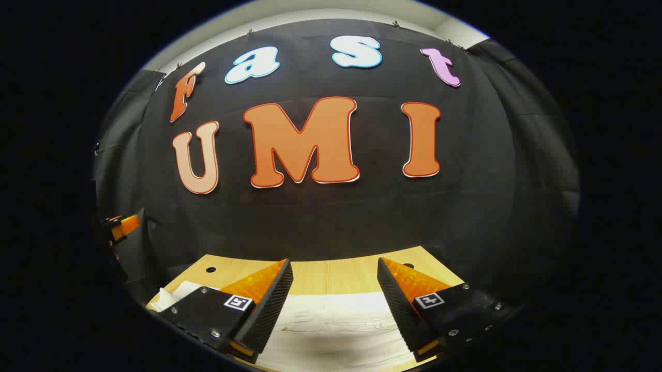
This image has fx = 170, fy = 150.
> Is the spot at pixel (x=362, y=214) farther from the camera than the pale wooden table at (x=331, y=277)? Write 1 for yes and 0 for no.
1
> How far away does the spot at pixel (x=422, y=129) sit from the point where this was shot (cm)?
54.9 centimetres.
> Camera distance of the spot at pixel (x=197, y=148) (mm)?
500 millimetres.
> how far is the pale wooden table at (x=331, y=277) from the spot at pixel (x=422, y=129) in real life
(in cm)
73.5 centimetres.
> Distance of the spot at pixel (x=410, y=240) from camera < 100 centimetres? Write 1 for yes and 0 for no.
1
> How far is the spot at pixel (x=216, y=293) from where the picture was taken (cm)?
6.2 centimetres.
